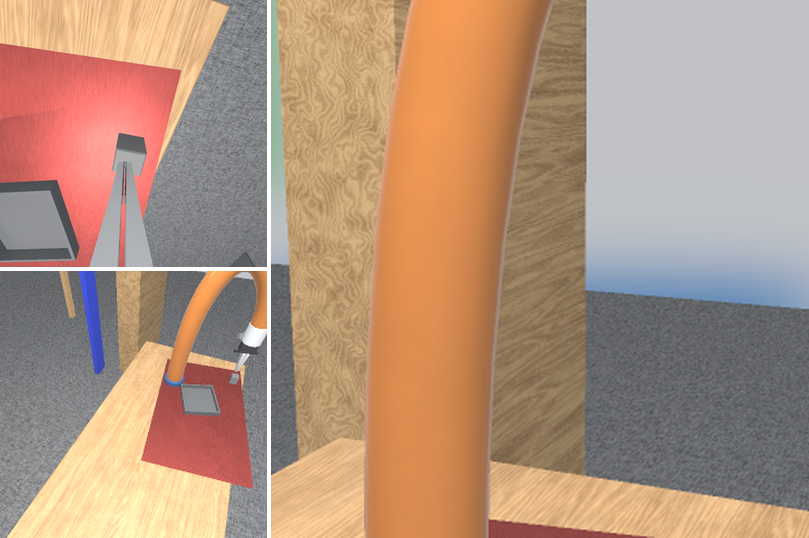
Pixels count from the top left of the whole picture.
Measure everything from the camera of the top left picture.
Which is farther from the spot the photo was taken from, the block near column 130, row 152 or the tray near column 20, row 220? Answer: the tray
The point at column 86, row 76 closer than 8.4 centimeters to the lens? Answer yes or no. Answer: no
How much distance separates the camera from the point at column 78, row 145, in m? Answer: Roughly 0.189 meters.
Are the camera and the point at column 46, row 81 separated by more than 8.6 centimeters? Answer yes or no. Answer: yes
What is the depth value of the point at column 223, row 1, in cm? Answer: I'd say 77.0 centimeters.
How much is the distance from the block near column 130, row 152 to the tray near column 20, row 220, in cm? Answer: Approximately 23.9 centimeters.
